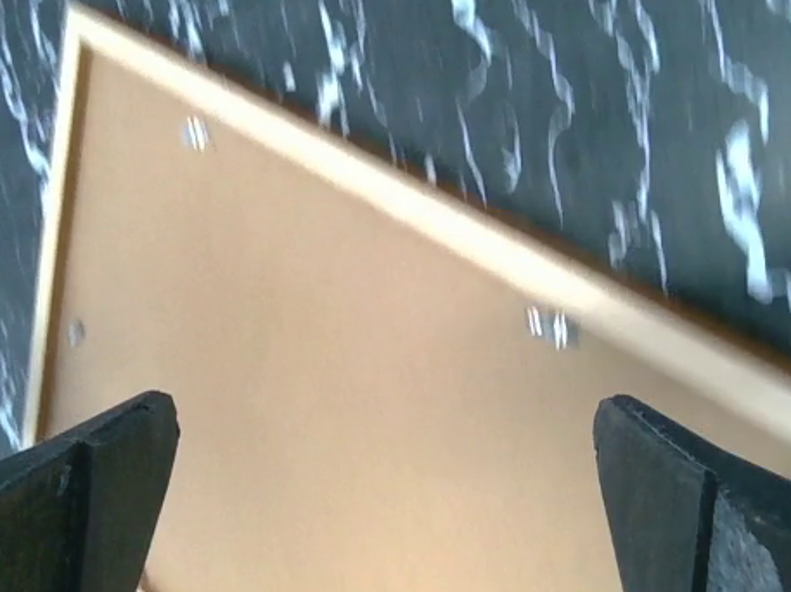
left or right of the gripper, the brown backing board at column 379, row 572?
left
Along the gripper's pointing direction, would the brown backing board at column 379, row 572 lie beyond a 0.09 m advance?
no
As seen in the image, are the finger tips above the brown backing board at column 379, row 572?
yes
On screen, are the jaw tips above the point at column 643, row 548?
yes
